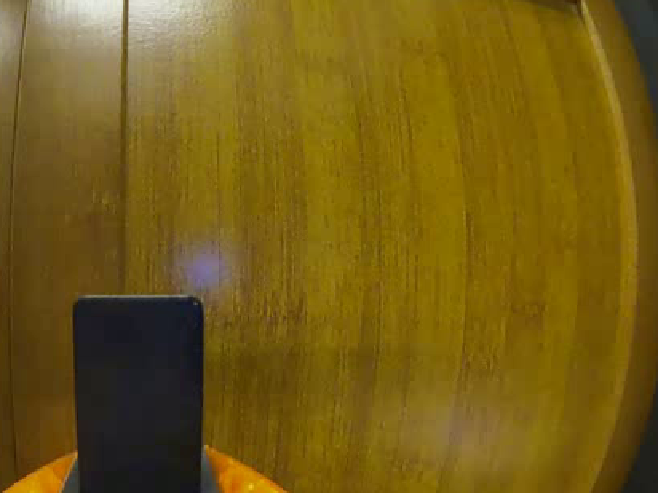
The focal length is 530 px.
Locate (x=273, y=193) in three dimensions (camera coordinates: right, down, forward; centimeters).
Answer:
(-1.7, -1.9, 16.2)

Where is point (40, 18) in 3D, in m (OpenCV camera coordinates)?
(-0.096, -0.096, 0.146)

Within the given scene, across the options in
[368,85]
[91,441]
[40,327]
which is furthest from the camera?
[368,85]

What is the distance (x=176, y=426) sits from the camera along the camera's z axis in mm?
99

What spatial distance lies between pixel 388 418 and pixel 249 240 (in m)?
0.085

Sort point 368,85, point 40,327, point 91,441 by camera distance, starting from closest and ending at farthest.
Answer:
point 91,441 < point 40,327 < point 368,85

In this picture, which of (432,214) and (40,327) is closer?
(40,327)

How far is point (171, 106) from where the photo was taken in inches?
6.10

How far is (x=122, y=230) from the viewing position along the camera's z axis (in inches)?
5.86

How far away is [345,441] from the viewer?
165 millimetres

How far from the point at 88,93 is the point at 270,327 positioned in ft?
0.347

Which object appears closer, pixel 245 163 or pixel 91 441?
pixel 91 441

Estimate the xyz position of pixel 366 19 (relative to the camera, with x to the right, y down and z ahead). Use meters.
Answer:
(0.020, -0.093, 0.174)

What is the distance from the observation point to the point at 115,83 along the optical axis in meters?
0.149

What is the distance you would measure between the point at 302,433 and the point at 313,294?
53 mm

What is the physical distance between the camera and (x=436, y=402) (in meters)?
0.175

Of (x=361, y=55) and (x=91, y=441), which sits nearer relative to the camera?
(x=91, y=441)

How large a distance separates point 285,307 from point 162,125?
0.077m

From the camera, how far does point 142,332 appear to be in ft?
0.322

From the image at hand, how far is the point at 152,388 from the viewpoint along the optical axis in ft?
0.322

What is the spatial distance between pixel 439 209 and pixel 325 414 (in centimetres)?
8.6

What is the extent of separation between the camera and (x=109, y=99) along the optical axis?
149mm

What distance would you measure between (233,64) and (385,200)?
0.235 ft
